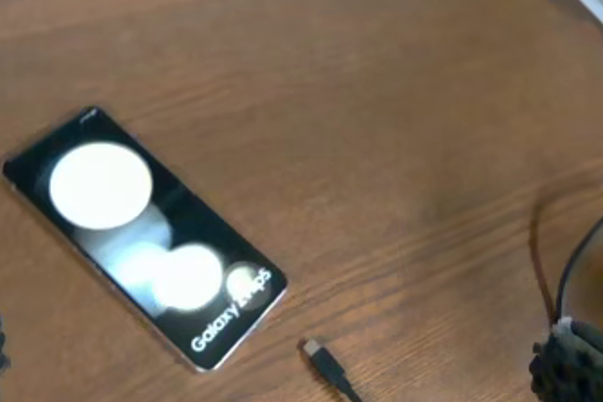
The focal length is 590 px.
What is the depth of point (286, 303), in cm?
33.2
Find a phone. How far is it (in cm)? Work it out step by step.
Location: (176, 258)
Edges: (51, 133), (249, 331)
Size in the image = sqrt((249 - 51)^2 + (331 - 133)^2) = 280 px
Physical size: about 16.4 cm
Depth = focal length * physical size / size in the image = 590 * 16.4 / 280 = 34.6 cm
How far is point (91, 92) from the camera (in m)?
0.38
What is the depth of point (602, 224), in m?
0.38
